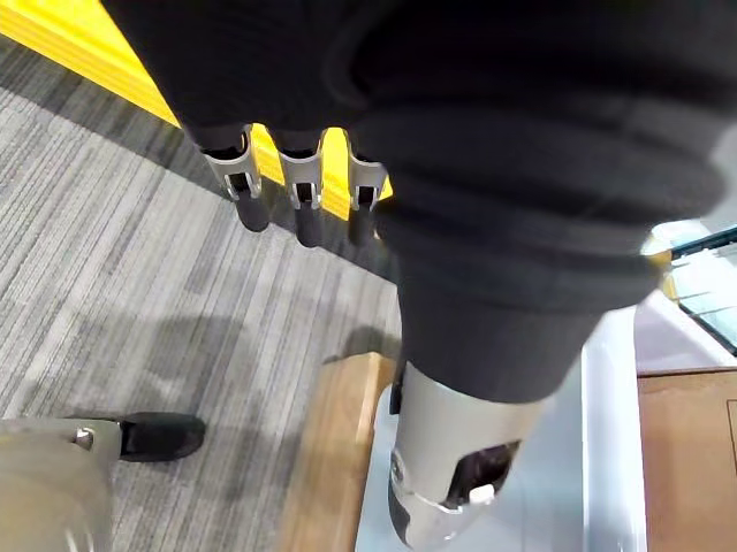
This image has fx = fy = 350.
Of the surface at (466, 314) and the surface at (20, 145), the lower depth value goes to the surface at (466, 314).
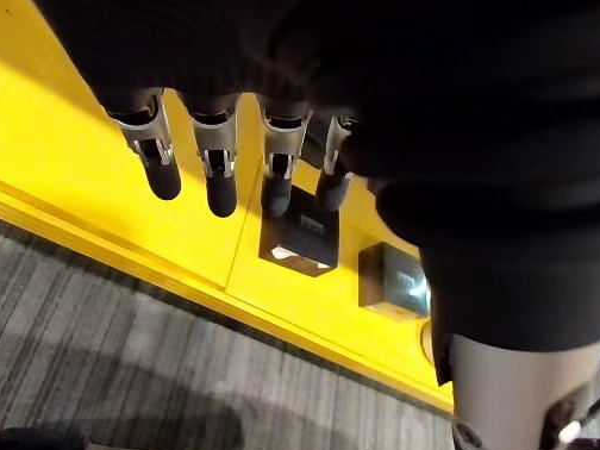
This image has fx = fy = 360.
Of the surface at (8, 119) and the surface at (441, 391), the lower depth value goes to the surface at (8, 119).
